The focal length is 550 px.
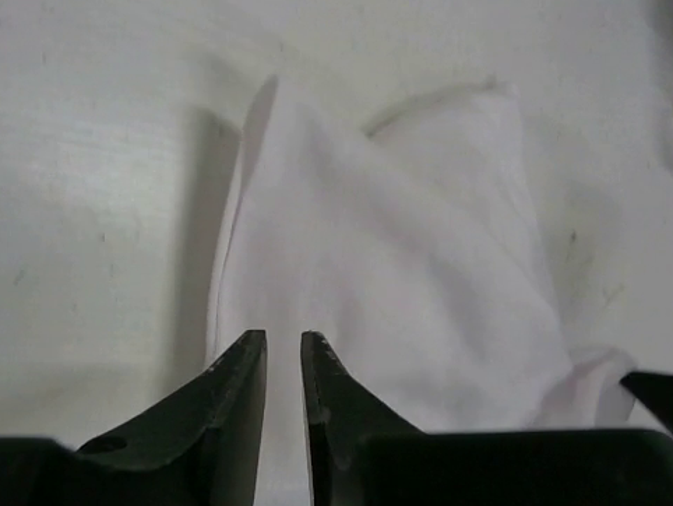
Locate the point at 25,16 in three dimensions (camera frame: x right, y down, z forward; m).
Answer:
(-0.097, -0.074, 0.167)

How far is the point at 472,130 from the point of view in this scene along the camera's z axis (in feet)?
1.084

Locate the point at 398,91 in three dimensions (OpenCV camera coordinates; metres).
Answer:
(0.031, -0.083, 0.287)

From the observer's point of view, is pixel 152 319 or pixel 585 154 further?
pixel 585 154

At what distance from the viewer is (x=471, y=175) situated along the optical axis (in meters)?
0.324

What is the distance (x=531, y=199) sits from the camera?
374 mm

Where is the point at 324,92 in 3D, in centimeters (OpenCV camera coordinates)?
(-0.6, -7.2, 25.2)

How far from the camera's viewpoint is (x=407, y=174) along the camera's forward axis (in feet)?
0.835

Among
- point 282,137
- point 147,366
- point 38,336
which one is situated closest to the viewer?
point 38,336

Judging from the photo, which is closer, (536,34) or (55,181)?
(55,181)

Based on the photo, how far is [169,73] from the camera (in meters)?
0.199

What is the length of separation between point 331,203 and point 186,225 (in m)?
0.062

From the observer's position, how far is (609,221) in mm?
464

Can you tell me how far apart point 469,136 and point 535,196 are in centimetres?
8.3

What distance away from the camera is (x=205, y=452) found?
0.226ft

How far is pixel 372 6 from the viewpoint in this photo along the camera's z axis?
27.6 cm

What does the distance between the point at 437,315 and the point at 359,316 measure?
4.9 centimetres

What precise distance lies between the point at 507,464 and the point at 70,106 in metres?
0.183

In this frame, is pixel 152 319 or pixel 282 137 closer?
pixel 152 319

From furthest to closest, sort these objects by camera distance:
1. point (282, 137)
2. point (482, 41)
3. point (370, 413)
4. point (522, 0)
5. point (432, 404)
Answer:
point (522, 0)
point (482, 41)
point (432, 404)
point (282, 137)
point (370, 413)

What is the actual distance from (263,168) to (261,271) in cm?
4.0

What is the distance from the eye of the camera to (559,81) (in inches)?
16.11
